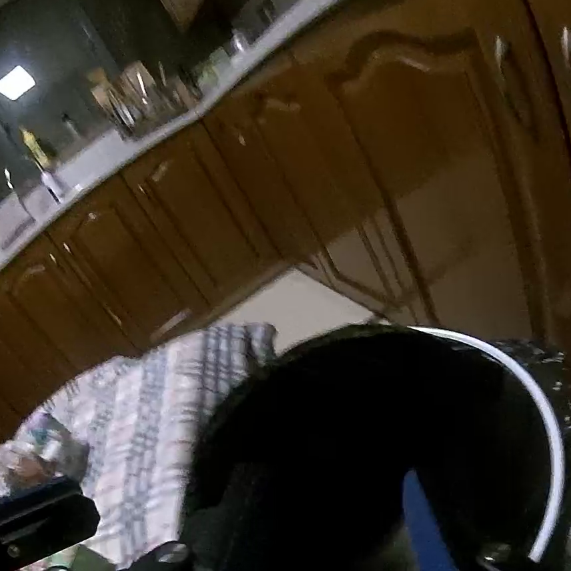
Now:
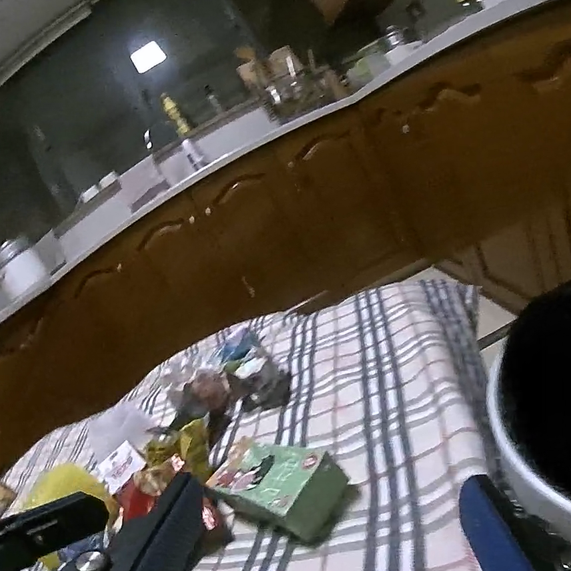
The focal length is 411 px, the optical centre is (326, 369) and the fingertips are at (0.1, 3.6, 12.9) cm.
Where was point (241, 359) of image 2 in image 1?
[44, 443]
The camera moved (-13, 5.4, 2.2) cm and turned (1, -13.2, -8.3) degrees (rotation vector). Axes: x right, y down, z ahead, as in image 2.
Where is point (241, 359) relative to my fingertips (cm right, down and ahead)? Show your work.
In image 1: (44, 443)
Lens distortion: too large to triangulate
Depth by eye ≈ 37.7 cm
Right of the camera = (x - centre x) * depth / focal length = (241 - 326) * 37.7 / 411 = -7.8 cm
Down from the camera = (y - centre y) * depth / focal length = (359 - 369) * 37.7 / 411 = -0.9 cm
Offset = (right, down, depth) - fingertips = (-7.8, -0.9, 37.7) - (0.1, 3.6, 12.9) = (-7.9, -4.5, 24.8) cm
Between the fingers? no
